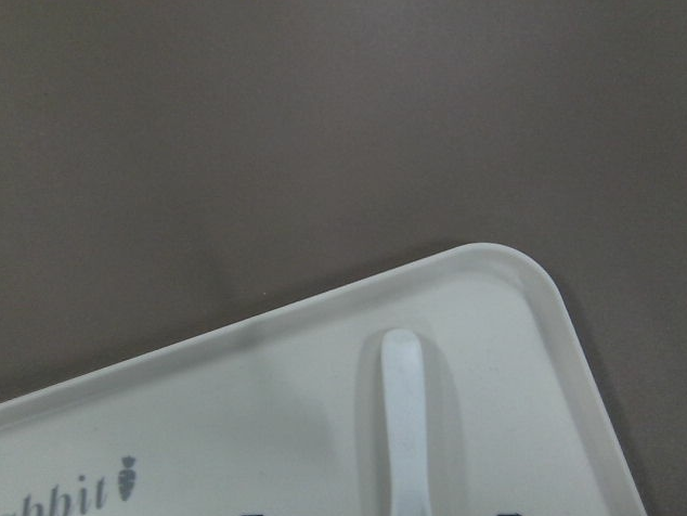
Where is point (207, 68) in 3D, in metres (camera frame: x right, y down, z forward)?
(-0.061, -0.085, 0.228)

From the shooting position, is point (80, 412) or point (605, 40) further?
point (605, 40)

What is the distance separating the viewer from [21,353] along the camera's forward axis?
0.208 meters

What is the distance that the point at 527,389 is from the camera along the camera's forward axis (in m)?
0.211

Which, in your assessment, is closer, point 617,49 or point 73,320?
point 73,320

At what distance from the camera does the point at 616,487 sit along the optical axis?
0.202 meters

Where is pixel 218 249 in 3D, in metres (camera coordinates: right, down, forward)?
(-0.054, -0.003, 0.217)

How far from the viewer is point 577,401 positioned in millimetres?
208

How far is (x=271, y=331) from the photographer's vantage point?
21.1 centimetres

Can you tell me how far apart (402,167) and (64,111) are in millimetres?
152

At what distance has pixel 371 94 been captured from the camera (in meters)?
0.229

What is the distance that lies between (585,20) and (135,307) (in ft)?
0.801

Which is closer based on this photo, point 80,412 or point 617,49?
point 80,412

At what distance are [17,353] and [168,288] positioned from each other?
0.067 meters

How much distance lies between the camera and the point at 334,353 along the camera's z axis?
21.1 cm

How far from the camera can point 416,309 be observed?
0.215 meters

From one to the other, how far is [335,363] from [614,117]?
17.0cm

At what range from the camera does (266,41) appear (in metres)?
0.231

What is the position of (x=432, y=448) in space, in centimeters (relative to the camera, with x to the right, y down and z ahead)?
(3.7, 7.8, 20.6)

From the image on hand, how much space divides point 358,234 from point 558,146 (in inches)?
3.95

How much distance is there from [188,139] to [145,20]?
0.199ft
